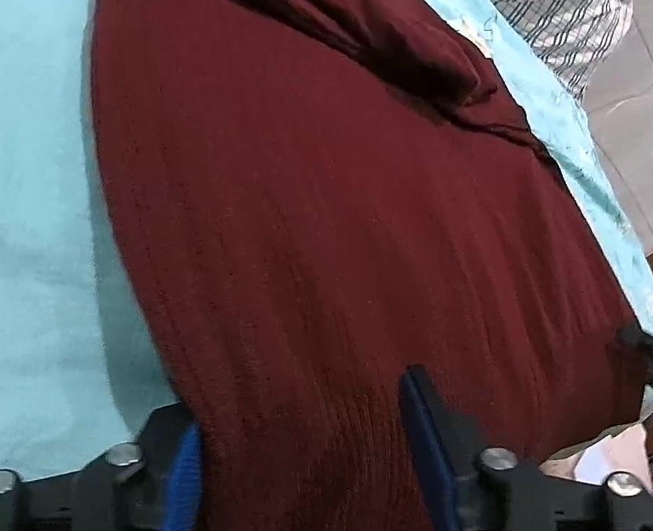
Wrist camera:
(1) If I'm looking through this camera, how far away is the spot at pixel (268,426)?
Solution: The camera is 11.0 cm from the spot at pixel (268,426).
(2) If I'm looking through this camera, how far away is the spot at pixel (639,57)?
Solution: The camera is 112.7 cm from the spot at pixel (639,57).
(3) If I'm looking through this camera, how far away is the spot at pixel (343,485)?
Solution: The camera is 12.0 cm from the spot at pixel (343,485).
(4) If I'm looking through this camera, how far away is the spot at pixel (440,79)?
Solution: The camera is 30.2 cm from the spot at pixel (440,79).
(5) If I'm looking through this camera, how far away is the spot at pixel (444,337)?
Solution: The camera is 18.4 cm from the spot at pixel (444,337).
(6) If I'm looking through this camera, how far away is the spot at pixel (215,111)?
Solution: The camera is 15.3 cm from the spot at pixel (215,111).
